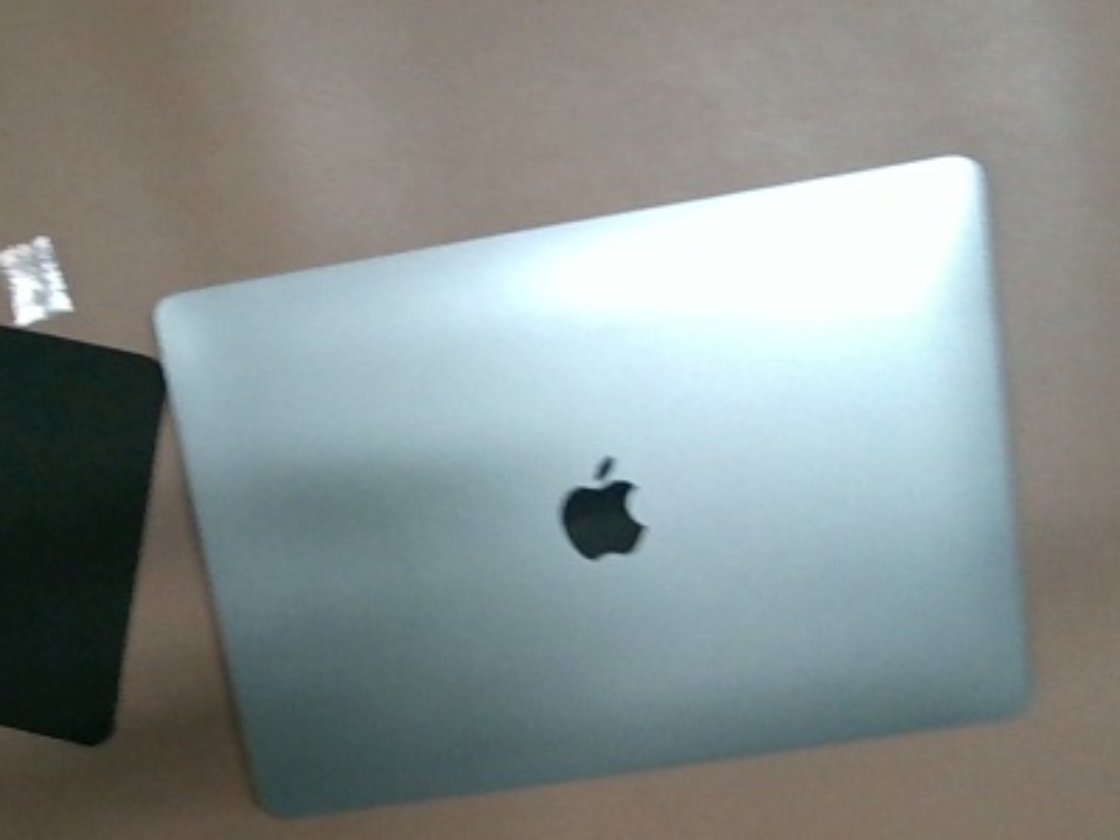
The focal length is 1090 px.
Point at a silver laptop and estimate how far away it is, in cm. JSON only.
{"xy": [630, 493], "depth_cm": 40.9}
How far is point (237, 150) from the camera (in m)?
0.40
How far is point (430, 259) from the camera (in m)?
0.40
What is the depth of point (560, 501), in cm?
41.1
